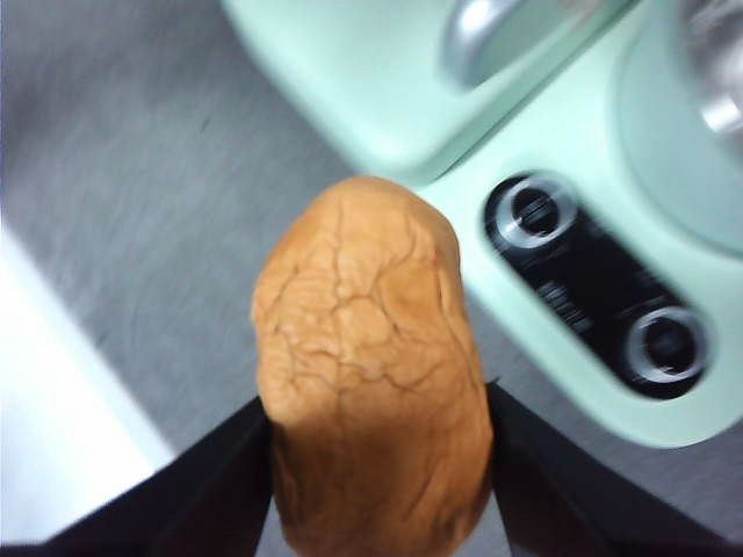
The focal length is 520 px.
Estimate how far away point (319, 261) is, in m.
0.109
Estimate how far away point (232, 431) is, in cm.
9.8
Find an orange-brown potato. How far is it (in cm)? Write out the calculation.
Location: (373, 389)
Opposite edges: (259, 387), (478, 354)
Size in the image = √((478 − 259)² + (387 − 354)²) = 221 px
True size ≈ 4.5 cm
Distance from the camera = focal length × true size / size in the image = 520 × 4.5 / 221 = 10.6 cm
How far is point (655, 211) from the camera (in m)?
0.261
